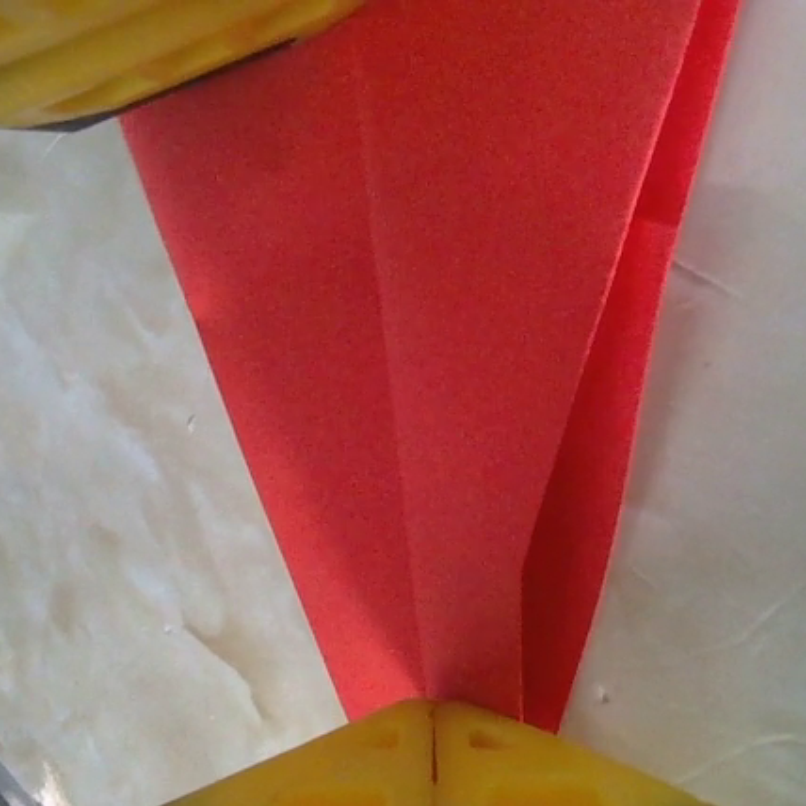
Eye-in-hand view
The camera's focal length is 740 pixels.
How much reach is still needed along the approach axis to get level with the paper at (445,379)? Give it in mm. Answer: 16 mm
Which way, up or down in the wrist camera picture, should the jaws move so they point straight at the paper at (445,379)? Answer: Up
